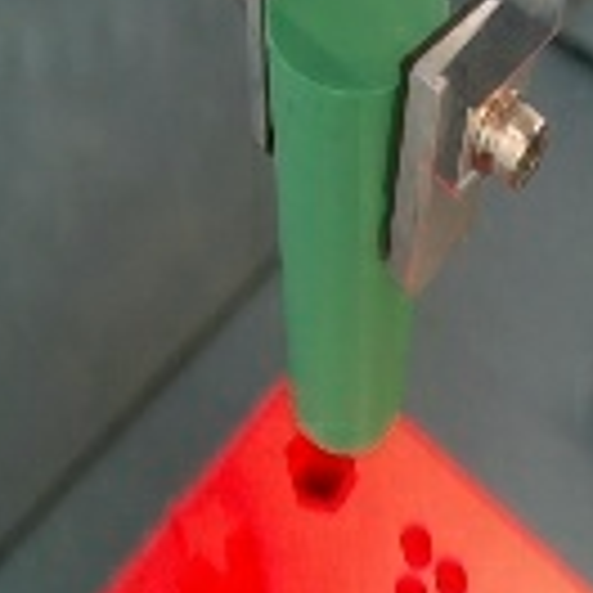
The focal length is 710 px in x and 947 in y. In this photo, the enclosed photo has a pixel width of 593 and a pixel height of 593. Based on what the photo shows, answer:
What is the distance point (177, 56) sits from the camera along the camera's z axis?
45.5 centimetres

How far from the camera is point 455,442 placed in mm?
422

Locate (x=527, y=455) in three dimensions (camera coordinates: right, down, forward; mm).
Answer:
(138, 72, 415)

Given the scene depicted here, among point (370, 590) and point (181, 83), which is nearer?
point (370, 590)

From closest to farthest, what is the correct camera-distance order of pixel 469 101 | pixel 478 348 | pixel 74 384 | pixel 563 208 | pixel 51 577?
pixel 469 101 < pixel 51 577 < pixel 74 384 < pixel 478 348 < pixel 563 208

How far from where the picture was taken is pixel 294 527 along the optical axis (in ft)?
1.131

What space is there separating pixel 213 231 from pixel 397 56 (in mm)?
350

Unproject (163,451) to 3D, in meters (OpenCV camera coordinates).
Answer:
(-0.080, 0.071, 0.426)

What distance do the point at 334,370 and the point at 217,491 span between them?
199 millimetres

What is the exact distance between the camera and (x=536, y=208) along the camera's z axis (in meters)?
0.514

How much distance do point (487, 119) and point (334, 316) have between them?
5.7 cm

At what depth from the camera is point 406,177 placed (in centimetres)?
12.3

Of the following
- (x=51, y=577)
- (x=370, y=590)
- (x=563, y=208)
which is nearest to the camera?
(x=370, y=590)

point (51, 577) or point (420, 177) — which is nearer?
point (420, 177)

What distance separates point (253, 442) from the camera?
14.52 inches

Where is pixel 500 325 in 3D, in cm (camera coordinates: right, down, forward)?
(13.5, 1.5, 46.3)

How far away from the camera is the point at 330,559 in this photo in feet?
1.104

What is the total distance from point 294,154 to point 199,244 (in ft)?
1.092

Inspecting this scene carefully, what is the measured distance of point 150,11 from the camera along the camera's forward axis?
1.465 feet

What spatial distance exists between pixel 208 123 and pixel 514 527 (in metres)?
0.268

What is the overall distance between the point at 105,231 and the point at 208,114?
91mm

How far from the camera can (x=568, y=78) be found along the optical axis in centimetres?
58.5
